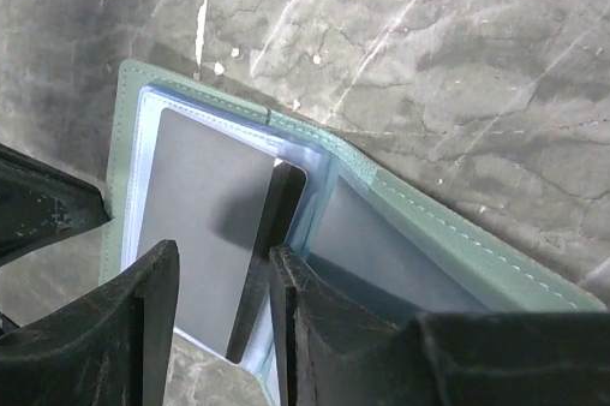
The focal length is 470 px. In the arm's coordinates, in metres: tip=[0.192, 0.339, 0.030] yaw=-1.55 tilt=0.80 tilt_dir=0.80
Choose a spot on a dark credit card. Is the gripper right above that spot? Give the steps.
Dark credit card: pixel (203, 227)
Going straight down, the gripper lands at: (245, 240)
Offset right in the picture ≈ -0.017 m
Offset up in the picture ≈ 0.000 m
Picture right, in the arm's axes = (cos(yaw), sin(yaw)) = (cos(-1.55), sin(-1.55)) = (0.021, -1.000)
Picture up, in the arm's axes = (-sin(yaw), cos(yaw)) = (1.000, 0.021)
Move = offset right × picture right + offset up × picture up = -0.017 × (0.021, -1.000) + 0.000 × (1.000, 0.021) = (0.000, 0.017) m
Target = tip + move = (0.192, 0.339) + (0.000, 0.017) = (0.192, 0.356) m
Distance to move = √(0.000² + 0.017²) = 0.017 m
Lined up (within 0.02 m)? 0.017 < 0.02, so yes
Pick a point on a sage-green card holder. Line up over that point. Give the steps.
Sage-green card holder: pixel (497, 258)
Going straight down, the gripper lands at: (245, 240)
Offset right in the picture ≈ 0.071 m
Offset up in the picture ≈ 0.011 m (as if seen from straight overhead; perspective puts the point's pixel below the landing spot)
Picture right, in the arm's axes = (cos(yaw), sin(yaw)) = (cos(-1.55), sin(-1.55)) = (0.021, -1.000)
Picture up, in the arm's axes = (-sin(yaw), cos(yaw)) = (1.000, 0.021)
Move = offset right × picture right + offset up × picture up = 0.071 × (0.021, -1.000) + 0.011 × (1.000, 0.021) = (0.012, -0.071) m
Target = tip + move = (0.192, 0.339) + (0.012, -0.071) = (0.204, 0.268) m
Distance to move = √(0.012² + (-0.071)²) = 0.072 m
Lined up before moving (within 0.02 m)? 0.072 ≥ 0.02, so no
